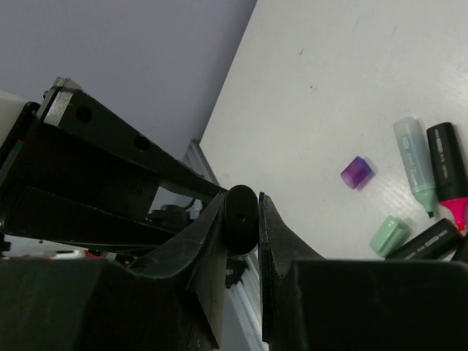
If each half of the frame held a separate inventory, which half's inventory, left or right, would contain the green cap located at (393,233)?

right

To drop the green cap located at (393,233) out of the shot soonest, which way should the camera pan, left or right?

left

